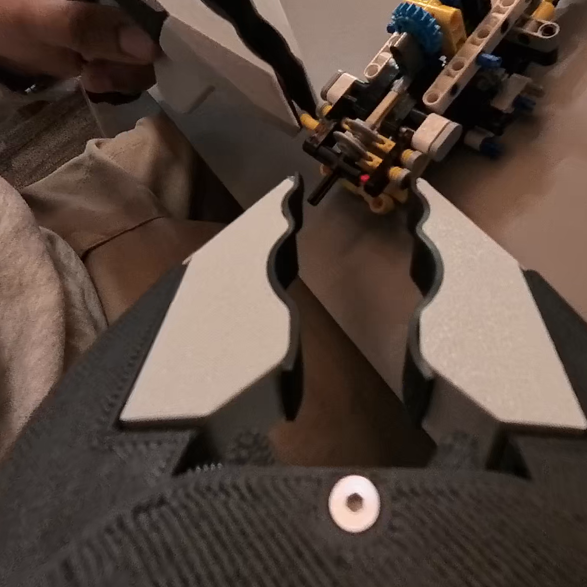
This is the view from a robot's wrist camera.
[request] What distance separates point (146, 75) from the camera? Reply in plain English.
[reply] Around 0.220 m.
[request] Which is nearer to us in this shot, point (265, 3) or point (33, 224)? Reply in plain English.
[reply] Point (265, 3).
[request] Camera distance of point (335, 137)? Reply in plain English.
[reply] 0.154 m.
[request] What's the straight distance from point (146, 75) over to point (335, 137)? Reply in plain English.
[reply] About 0.130 m, straight-line.
